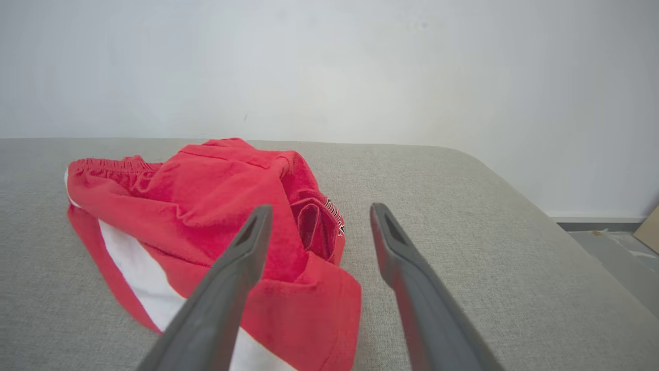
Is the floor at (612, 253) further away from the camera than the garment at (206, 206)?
yes
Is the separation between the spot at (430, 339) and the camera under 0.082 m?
yes
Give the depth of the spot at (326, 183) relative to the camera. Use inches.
12.6 in
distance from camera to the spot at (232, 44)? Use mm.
513 mm
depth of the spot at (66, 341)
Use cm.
15.4 cm
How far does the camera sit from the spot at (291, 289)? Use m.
0.144 m
